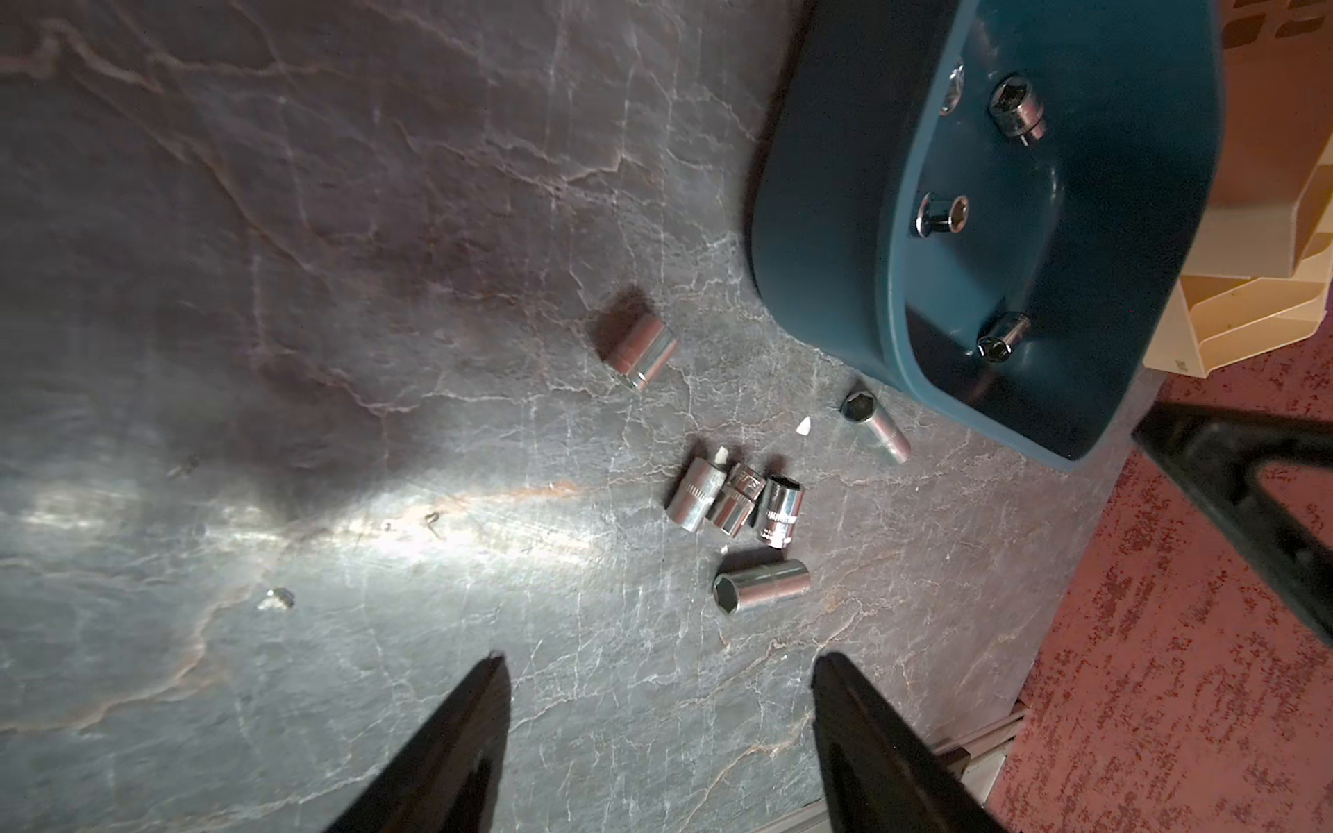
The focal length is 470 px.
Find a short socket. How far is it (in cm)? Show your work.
Pixel: (784, 493)
Edges: (769, 545), (787, 478)
Span in pixels = sqrt((787 - 769)^2 + (545 - 478)^2) = 69 px
Real span: about 2.8 cm
Depth = focal length * real span / span in pixels = 470 * 2.8 / 69 = 19.1 cm
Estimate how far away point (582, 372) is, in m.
0.146
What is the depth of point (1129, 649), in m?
0.576
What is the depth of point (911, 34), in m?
0.109
